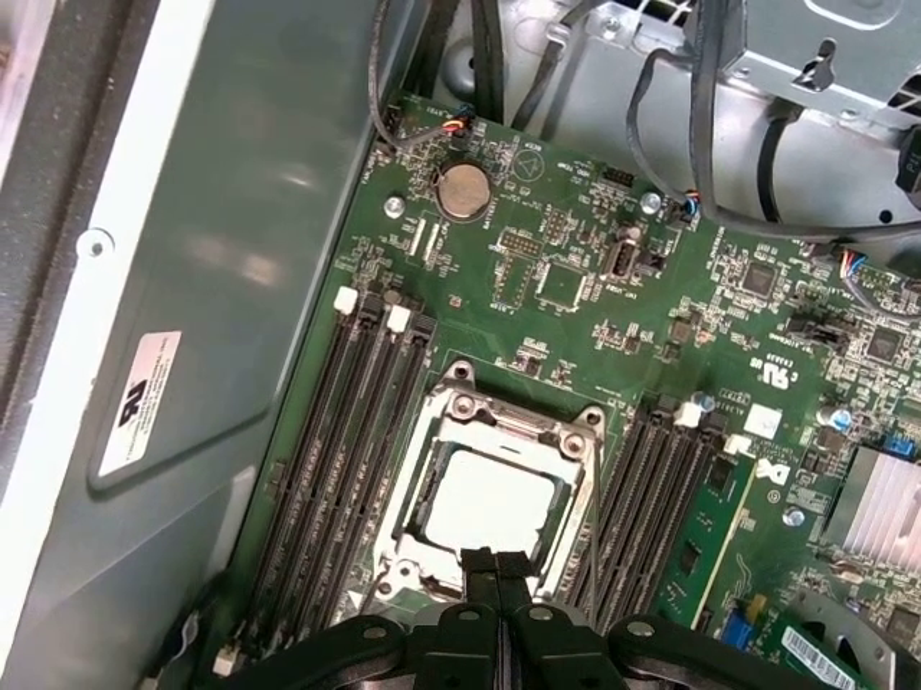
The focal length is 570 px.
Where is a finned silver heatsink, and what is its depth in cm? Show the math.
Pixel: (874, 523)
Edge pixels: (871, 557), (905, 461)
Apparent span = sqrt((905 - 871)^2 + (557 - 461)^2) = 102 px
Physical span ≈ 4.0 cm
Distance from the camera = focal length * physical span / apparent span = 570 * 4.0 / 102 = 22.4 cm
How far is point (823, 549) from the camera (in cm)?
23.3
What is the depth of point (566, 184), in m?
0.223
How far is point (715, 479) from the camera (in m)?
0.214
